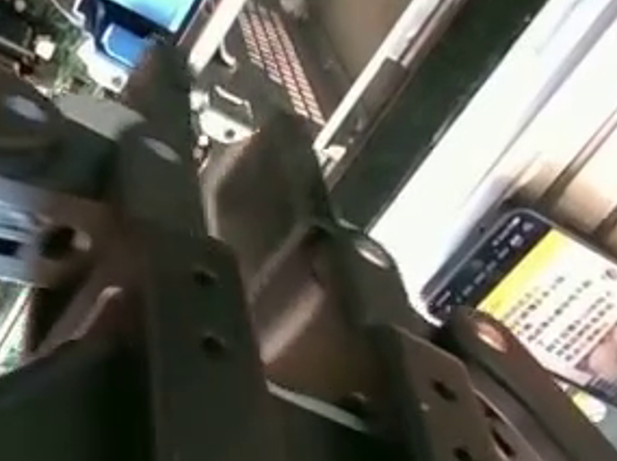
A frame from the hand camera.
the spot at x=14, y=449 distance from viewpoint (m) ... 0.068
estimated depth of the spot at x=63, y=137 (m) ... 0.106
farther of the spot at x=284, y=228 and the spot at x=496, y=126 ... spot at x=496, y=126
